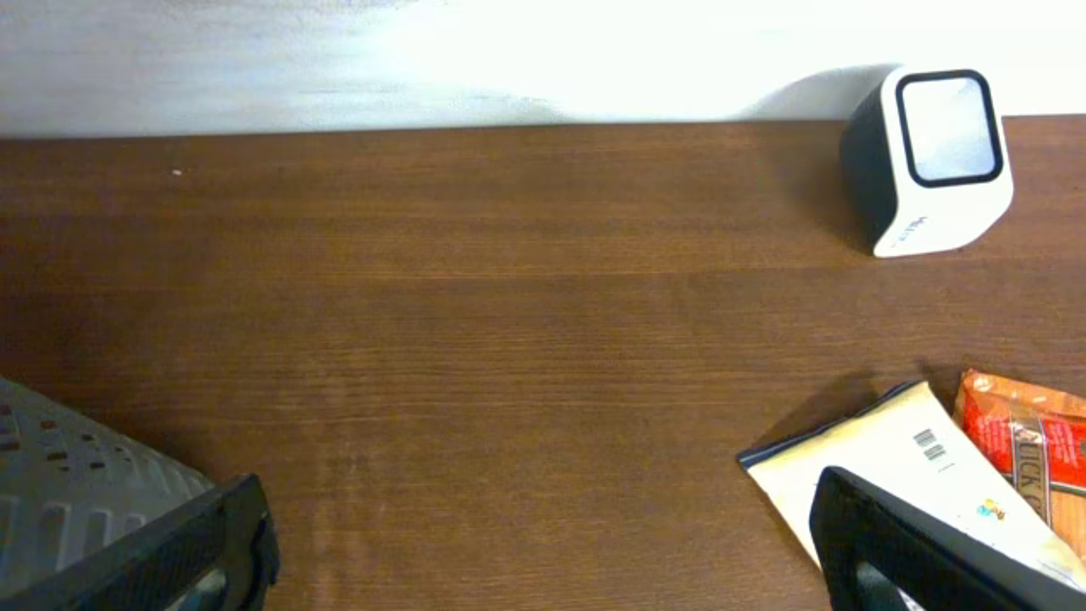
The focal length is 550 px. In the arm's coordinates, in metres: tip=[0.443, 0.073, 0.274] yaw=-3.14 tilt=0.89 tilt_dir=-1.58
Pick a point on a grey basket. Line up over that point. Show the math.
Grey basket: pixel (89, 484)
Going straight down, the gripper lands at: (537, 545)
Error right in the picture ≈ -0.179 m
Error up in the picture ≈ 0.016 m
Picture right, in the arm's axes = (cos(yaw), sin(yaw)) = (cos(-3.14), sin(-3.14)) = (-1.000, -0.002)
Picture up, in the arm's axes = (-sin(yaw), cos(yaw)) = (0.002, -1.000)
Move = error right · picture right + error up · picture up = -0.179 · (-1.000, -0.002) + 0.016 · (0.002, -1.000) = (0.179, -0.016) m
Goal = tip + move = (0.443, 0.073) + (0.179, -0.016) = (0.622, 0.057) m
Length of the move = √(0.179² + (-0.016)²) = 0.180 m
Already lined up (within 0.02 m)? 0.180 ≥ 0.02, so no
